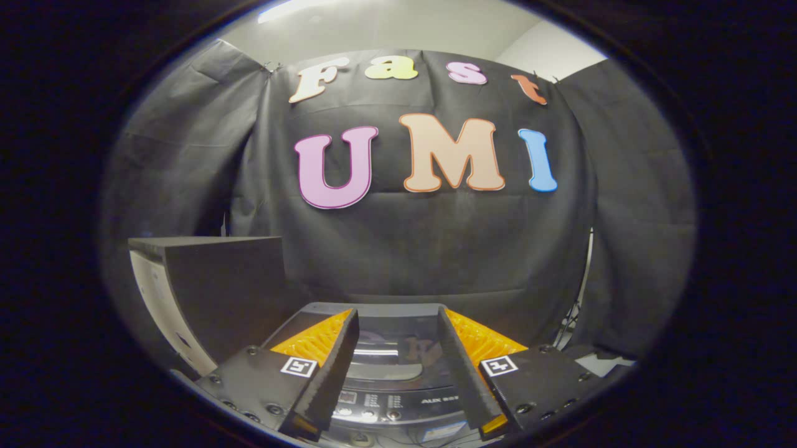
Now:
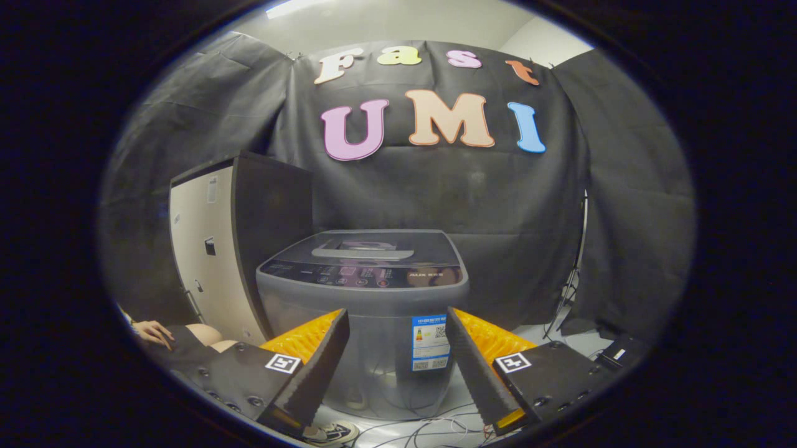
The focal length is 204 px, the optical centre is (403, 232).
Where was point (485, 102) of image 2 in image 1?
[495, 130]
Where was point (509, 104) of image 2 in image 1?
[520, 132]
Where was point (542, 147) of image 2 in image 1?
[554, 184]
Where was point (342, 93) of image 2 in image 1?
[321, 116]
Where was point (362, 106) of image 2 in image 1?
[345, 135]
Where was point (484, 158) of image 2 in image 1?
[492, 204]
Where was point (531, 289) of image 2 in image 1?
[530, 330]
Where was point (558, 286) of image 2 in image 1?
[559, 320]
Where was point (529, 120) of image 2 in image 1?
[541, 151]
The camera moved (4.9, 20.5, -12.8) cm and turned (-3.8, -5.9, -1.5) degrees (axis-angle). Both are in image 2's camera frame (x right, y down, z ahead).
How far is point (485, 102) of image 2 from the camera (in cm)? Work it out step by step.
Match in image 1: (495, 130)
Lens distortion: too large to triangulate
Estimated depth ≈ 68.3 cm
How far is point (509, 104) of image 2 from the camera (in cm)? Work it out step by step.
Match in image 1: (520, 132)
Lens distortion: too large to triangulate
Estimated depth ≈ 67.9 cm
